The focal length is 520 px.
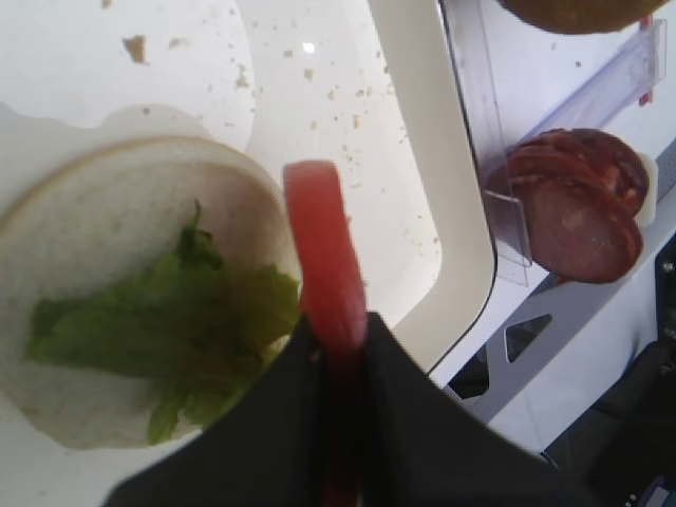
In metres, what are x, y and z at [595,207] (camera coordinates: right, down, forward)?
(0.097, -0.008, 0.198)

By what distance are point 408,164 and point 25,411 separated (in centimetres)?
15.6

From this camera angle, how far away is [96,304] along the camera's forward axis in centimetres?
13.0

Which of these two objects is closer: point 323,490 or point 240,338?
point 323,490

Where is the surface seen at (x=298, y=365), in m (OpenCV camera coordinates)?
(-0.007, 0.024, 0.090)

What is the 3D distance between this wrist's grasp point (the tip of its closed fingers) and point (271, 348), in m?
0.047

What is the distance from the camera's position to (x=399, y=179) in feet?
0.707

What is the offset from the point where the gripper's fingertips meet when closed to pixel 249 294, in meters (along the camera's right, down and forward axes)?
(-0.027, -0.009, 0.032)

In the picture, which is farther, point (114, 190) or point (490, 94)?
point (490, 94)

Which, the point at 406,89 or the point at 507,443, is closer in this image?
the point at 507,443

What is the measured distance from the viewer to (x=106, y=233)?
0.438 feet

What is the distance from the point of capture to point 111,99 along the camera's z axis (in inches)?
5.44

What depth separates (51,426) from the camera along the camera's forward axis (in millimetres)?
140

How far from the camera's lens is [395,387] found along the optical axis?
83 millimetres

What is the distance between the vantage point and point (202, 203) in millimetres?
147

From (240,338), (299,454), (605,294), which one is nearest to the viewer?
(299,454)

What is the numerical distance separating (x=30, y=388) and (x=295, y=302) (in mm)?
74

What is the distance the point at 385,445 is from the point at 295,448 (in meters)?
0.012

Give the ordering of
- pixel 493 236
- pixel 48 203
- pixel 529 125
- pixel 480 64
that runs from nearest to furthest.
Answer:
pixel 48 203 < pixel 480 64 < pixel 493 236 < pixel 529 125

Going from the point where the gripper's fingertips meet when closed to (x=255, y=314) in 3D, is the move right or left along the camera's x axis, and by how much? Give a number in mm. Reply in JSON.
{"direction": "left", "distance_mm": 26}

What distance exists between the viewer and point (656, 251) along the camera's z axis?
1.177 feet

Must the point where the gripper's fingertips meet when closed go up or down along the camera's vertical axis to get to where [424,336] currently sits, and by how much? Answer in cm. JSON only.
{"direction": "down", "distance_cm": 2.1}

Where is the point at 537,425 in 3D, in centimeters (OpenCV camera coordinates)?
(17.8, 17.6, 47.0)

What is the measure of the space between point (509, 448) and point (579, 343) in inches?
14.54

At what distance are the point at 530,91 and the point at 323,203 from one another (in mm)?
185

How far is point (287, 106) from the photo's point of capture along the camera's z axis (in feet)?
0.564

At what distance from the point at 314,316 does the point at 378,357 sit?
1.7 centimetres
